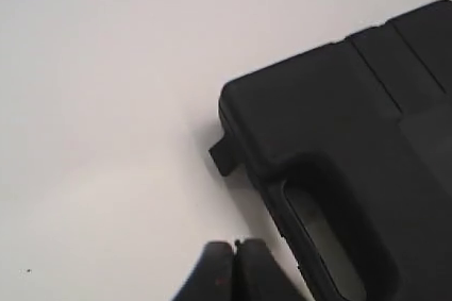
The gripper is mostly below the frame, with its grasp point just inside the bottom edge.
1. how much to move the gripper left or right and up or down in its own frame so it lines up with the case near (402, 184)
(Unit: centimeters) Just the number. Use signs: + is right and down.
10.9, 6.1
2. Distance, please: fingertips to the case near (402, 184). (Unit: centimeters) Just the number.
24.5
